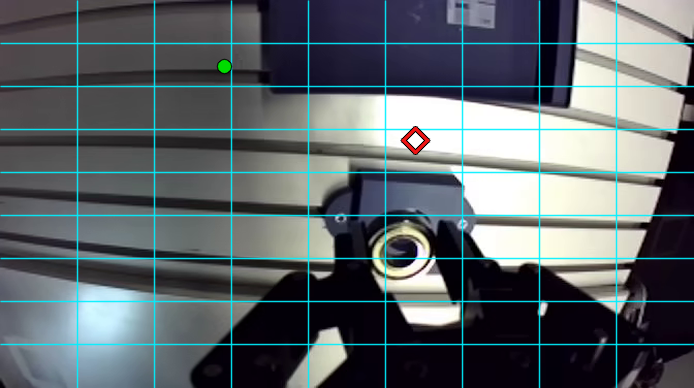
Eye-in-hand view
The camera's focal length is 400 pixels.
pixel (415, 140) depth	28 cm.
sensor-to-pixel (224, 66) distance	26 cm.
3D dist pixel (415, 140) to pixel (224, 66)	15 cm.
